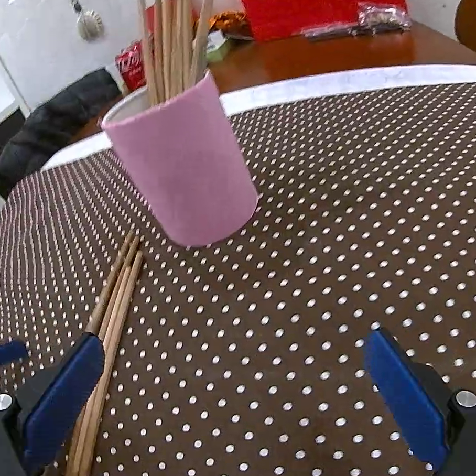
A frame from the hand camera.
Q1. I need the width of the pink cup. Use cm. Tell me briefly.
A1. 7.6 cm

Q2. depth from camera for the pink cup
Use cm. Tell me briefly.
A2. It's roughly 18.9 cm from the lens.

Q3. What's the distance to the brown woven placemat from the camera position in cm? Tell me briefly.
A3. 17.7 cm from the camera.

